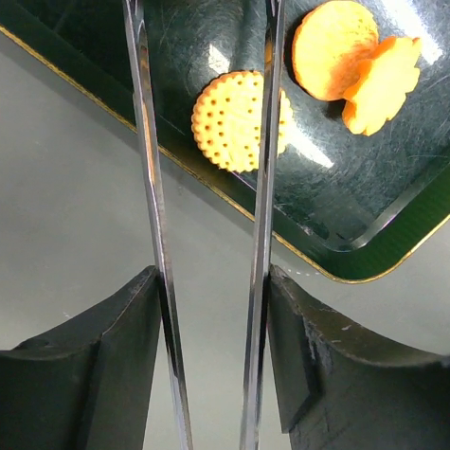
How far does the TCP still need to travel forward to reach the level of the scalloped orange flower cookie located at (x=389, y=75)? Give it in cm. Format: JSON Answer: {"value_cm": 7.7}
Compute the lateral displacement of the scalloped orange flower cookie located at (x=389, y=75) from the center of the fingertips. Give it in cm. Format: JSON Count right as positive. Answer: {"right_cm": 7.8}
